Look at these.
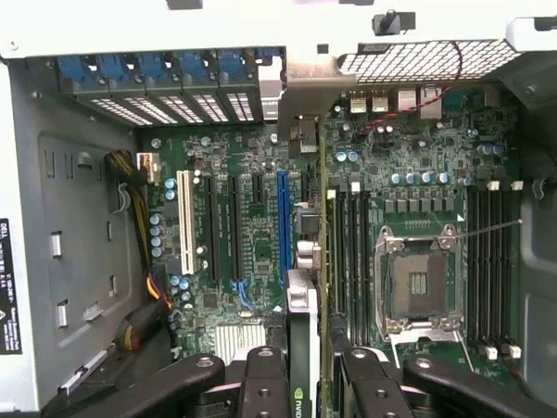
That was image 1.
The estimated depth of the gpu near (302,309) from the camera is 135 mm.
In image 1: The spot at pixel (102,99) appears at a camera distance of 215 mm.
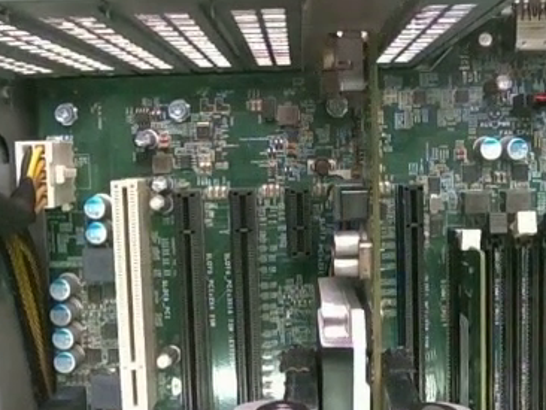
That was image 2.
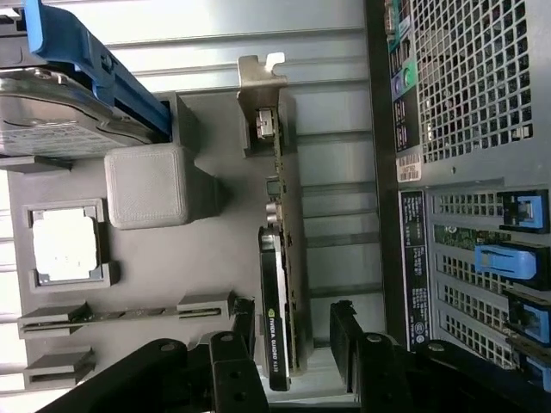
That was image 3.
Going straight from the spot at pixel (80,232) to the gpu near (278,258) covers 151 mm.
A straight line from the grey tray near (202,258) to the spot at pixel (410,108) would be 179 mm long.
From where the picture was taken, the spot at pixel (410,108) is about 217 mm away.
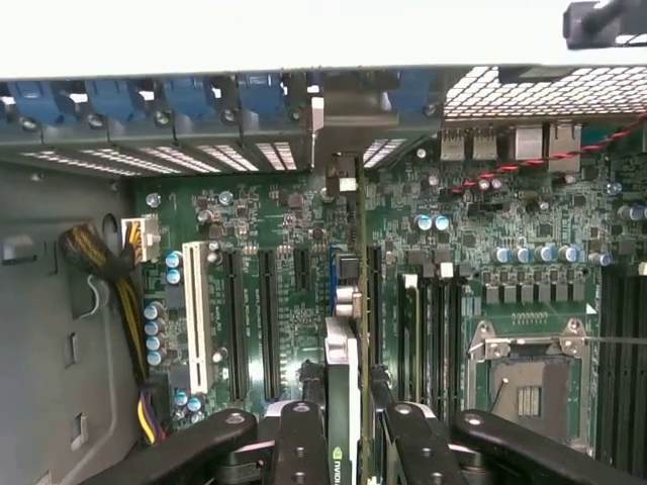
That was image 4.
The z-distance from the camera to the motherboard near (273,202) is 231 mm.
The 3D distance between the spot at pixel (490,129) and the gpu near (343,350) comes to 149 mm.
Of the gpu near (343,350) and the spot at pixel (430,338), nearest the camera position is the gpu near (343,350).
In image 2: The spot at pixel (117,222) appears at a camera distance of 210 mm.
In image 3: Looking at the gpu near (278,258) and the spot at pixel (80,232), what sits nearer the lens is the gpu near (278,258).
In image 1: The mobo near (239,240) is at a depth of 310 mm.
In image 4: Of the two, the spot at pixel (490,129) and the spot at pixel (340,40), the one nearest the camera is the spot at pixel (340,40).
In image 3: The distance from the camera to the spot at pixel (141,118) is 173 mm.
